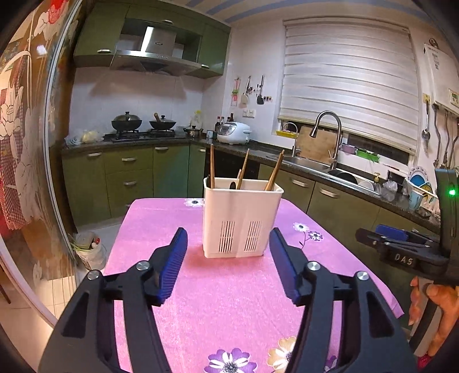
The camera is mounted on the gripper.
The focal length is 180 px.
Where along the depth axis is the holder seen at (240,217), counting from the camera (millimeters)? Its depth is about 314 millimeters.
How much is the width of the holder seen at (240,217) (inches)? It's about 5.3 inches across.
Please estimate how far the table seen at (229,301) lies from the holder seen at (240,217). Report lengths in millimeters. It comes to 151 millimeters.
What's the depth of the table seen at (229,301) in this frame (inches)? It's roughly 9.7 inches from the lens.
